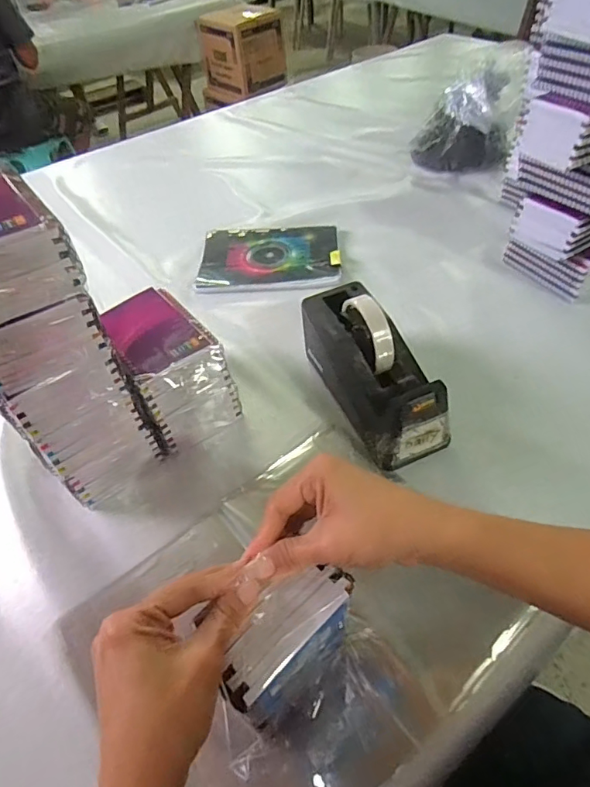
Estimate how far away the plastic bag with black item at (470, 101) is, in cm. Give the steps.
Endpoints: (489, 46), (457, 173)
Actual size ≈ 23.4 cm
Size in pixels = √((489 - 457)² + (173 - 46)²) = 131 px
Focal length ≈ 500 px
Distance from the camera = focal length × actual size / size in pixels = 500 × 23.4 / 131 = 89.3 cm
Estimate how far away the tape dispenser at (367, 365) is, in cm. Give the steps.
Endpoints: (324, 291), (429, 454)
Actual size ≈ 21.1 cm
Size in pixels = √((429 - 324)² + (454 - 291)²) = 194 px
Distance from the camera = focal length × actual size / size in pixels = 500 × 21.1 / 194 = 54.4 cm
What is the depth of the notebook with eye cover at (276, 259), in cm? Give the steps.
Endpoints: (200, 262), (341, 256)
Actual size ≈ 22.4 cm
Size in pixels = √((341 - 200)² + (262 - 256)²) = 141 px
Distance from the camera = focal length × actual size / size in pixels = 500 × 22.4 / 141 = 79.4 cm
